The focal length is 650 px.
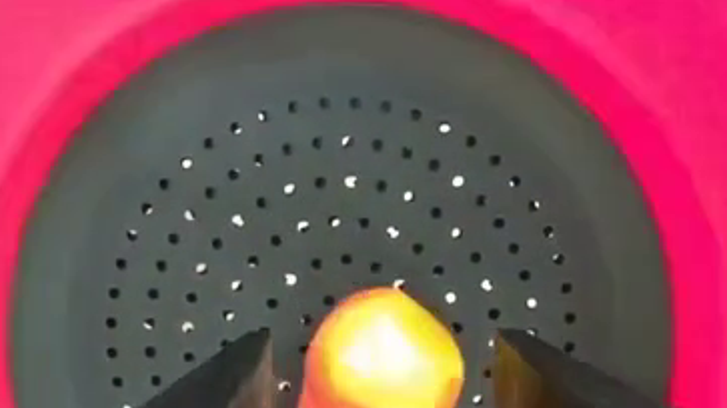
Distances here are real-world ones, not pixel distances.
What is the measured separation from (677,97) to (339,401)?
0.264ft

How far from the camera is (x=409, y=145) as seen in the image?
0.138 meters

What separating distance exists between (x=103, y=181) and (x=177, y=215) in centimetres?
1.6

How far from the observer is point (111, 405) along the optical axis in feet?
0.436

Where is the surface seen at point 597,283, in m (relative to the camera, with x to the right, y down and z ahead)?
(0.049, 0.017, 0.137)

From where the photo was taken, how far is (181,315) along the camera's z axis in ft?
0.447

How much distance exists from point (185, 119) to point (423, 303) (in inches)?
2.46

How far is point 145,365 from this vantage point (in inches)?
5.30

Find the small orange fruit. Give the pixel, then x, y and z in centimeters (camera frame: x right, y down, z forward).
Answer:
(379, 373), at (0.3, 3.1, 11.9)

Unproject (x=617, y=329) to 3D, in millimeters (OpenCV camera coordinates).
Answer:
(53, 26, 136)

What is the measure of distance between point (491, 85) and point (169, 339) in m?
0.085

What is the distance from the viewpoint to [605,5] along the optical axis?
11.3 centimetres

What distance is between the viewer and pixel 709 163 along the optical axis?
11.7 centimetres

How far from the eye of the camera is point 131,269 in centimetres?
13.5

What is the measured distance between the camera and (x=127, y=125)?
0.433 ft
